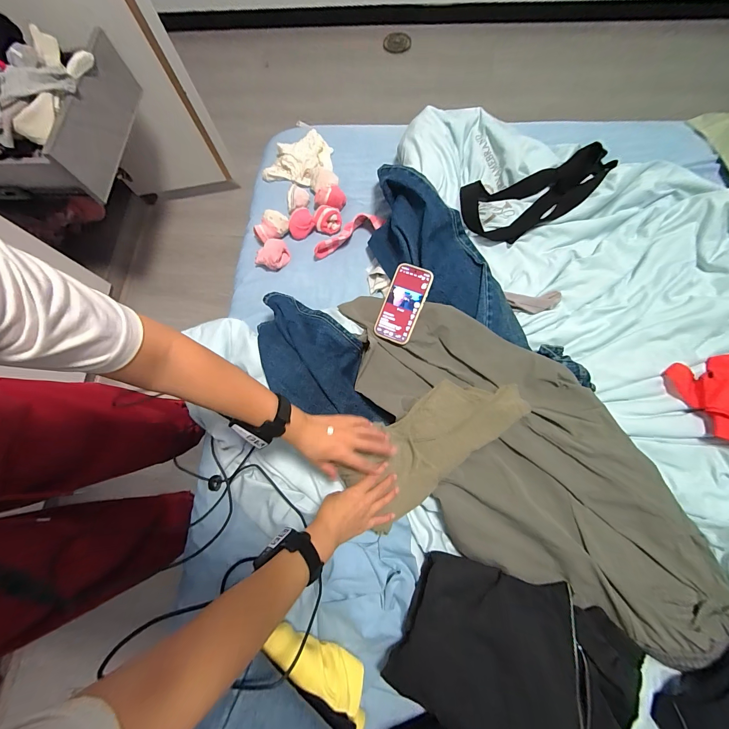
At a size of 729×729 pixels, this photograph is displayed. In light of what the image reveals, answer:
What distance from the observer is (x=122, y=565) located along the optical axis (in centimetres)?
56.7

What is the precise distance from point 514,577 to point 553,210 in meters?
0.794

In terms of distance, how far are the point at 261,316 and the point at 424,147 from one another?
550mm

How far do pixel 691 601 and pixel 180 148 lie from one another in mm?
1806

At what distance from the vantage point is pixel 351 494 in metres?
0.495

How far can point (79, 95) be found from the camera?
705 mm

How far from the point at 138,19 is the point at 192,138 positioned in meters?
0.315

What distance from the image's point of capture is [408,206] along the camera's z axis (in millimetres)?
668

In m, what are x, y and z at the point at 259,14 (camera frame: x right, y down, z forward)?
(-0.524, -1.739, 1.534)

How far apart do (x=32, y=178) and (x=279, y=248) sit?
1.985 ft

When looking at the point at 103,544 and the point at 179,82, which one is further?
the point at 179,82

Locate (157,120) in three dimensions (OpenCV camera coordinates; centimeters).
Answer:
(-69.8, -82.1, 104.0)

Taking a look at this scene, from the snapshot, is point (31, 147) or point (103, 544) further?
point (31, 147)

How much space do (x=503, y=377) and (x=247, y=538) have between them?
1.976ft

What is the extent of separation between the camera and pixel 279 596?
1.146ft

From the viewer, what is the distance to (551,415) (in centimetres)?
60.5

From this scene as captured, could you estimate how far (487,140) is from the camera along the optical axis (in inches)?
30.83

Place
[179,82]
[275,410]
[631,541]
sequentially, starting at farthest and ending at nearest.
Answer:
[179,82] → [631,541] → [275,410]

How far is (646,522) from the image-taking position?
21.47 inches

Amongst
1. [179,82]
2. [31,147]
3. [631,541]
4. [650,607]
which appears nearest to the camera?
[650,607]

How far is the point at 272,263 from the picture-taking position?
0.746 m

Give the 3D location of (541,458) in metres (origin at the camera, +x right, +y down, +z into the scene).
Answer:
(0.342, 0.181, 0.597)

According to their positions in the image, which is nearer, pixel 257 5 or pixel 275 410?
pixel 275 410
